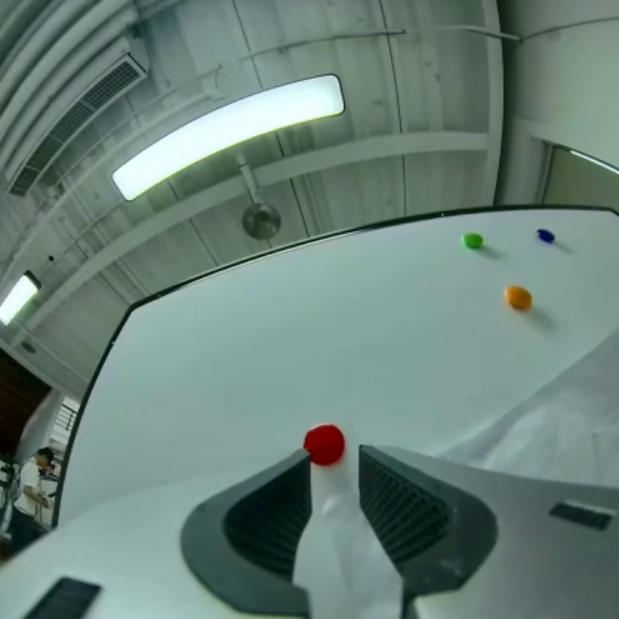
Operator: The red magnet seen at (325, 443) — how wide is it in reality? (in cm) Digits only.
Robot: 3
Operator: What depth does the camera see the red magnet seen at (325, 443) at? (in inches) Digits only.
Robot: 6
